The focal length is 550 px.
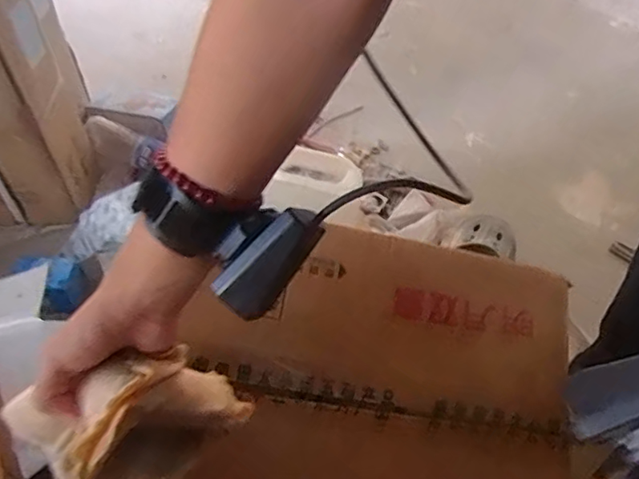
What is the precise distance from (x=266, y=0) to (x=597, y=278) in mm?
852

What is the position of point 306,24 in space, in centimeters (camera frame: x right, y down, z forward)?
(-0.5, -9.3, 24.4)

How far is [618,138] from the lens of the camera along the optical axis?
1.275 m

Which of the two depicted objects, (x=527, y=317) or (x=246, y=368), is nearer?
(x=246, y=368)

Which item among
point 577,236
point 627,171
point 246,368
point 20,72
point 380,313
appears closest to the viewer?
point 246,368

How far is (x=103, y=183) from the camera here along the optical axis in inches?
42.03

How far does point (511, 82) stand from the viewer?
1.707 metres

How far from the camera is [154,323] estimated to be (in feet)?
1.144

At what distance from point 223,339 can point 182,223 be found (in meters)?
0.178

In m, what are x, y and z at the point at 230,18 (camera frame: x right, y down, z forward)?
(-0.038, -0.096, 0.246)

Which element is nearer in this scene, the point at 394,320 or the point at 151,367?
the point at 151,367

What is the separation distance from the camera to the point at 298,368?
46.8cm

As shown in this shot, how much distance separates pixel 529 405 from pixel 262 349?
0.800 ft

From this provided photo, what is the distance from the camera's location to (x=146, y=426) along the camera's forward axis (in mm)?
341

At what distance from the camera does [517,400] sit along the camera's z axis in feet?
1.596

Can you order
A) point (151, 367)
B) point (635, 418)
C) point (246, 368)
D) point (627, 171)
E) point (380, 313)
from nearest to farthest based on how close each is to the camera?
point (635, 418), point (151, 367), point (246, 368), point (380, 313), point (627, 171)

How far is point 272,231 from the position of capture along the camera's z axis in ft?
1.000

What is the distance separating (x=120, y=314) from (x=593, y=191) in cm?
94.7

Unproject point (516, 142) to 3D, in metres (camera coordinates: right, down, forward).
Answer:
(0.432, -0.213, 1.200)

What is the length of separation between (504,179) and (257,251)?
89.6 centimetres

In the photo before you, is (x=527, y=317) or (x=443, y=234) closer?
(x=527, y=317)

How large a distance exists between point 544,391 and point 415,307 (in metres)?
0.139

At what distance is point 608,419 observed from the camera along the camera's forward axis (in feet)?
0.709
